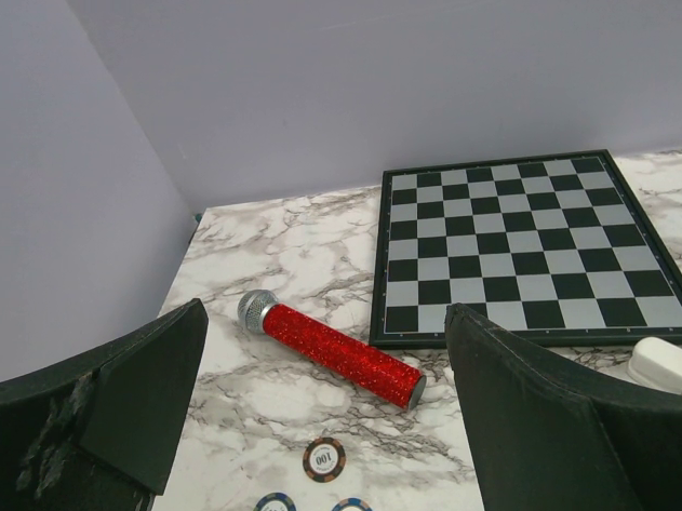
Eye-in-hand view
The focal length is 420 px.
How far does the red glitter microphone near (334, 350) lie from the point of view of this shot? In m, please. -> It's roughly 0.426 meters from the lens.
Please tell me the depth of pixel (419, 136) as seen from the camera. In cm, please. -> Maybe 61.6 centimeters.
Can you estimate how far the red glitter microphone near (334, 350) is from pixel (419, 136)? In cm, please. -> Close to 35.1 centimeters.
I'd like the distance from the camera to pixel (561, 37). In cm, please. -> 51.2 centimeters, roughly.
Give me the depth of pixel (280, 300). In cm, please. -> 53.7 centimeters.
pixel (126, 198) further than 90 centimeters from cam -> no
